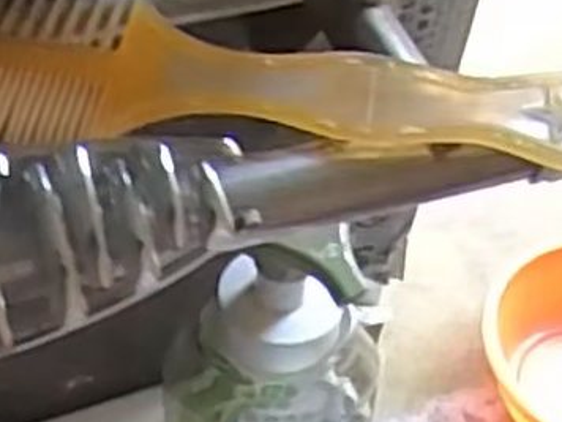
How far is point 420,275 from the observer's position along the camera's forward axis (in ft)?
5.329

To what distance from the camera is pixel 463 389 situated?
5.114 ft

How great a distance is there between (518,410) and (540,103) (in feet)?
4.342

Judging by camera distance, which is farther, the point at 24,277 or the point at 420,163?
the point at 420,163

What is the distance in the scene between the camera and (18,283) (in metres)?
0.203

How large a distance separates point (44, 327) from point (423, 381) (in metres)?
1.415

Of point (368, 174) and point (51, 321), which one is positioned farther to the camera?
point (368, 174)

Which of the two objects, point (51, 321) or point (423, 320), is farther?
point (423, 320)

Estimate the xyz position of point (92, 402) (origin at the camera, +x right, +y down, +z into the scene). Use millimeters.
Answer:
(-82, 83, 466)

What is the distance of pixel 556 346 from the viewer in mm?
1635

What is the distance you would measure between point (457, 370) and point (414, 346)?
6.7cm

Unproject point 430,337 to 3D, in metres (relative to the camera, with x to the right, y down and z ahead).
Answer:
(0.213, 0.182, 1.604)

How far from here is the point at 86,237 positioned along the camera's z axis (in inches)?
7.90

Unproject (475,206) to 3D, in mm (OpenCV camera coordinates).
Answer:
(287, -6, 1667)

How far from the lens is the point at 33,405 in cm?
46.1

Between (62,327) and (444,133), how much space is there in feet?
0.283

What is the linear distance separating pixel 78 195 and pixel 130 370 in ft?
0.912

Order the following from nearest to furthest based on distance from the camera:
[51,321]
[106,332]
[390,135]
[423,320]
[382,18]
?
[51,321], [390,135], [382,18], [106,332], [423,320]

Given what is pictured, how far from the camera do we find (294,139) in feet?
0.735

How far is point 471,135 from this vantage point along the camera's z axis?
22.5 centimetres

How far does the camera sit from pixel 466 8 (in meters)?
0.404

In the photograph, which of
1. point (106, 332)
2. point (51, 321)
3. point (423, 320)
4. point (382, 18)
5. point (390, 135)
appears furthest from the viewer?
point (423, 320)

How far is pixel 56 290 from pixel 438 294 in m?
1.453
